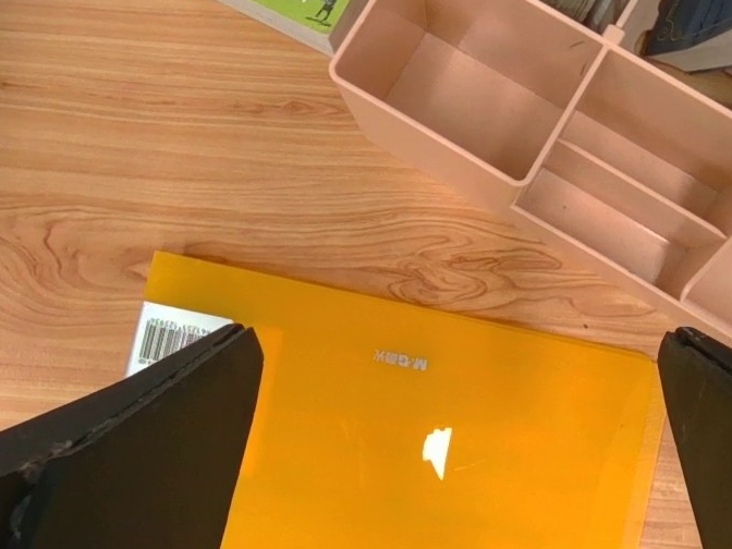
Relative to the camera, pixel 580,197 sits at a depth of 31cm.
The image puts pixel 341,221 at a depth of 34cm.
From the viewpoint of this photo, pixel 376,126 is 29cm away.
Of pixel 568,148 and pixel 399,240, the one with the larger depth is pixel 399,240.
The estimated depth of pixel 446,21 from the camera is 31cm.
